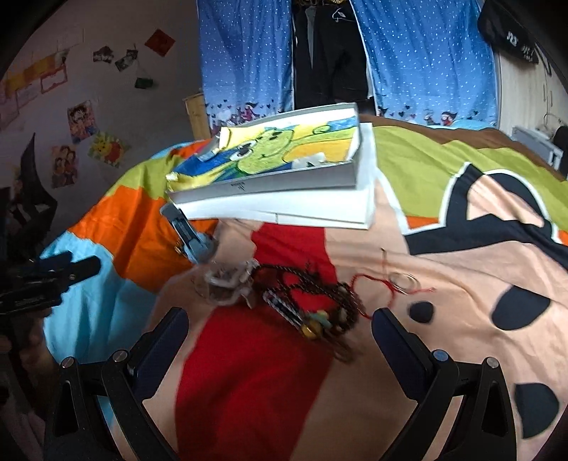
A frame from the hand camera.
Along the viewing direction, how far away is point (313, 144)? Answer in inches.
13.7 inches
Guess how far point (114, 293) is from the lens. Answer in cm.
23.3 centimetres
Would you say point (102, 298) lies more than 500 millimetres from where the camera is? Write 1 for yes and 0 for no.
0
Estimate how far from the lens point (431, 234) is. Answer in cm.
22.9 centimetres
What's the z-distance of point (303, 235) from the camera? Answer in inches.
10.9 inches
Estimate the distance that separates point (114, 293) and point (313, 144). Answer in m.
0.392 metres
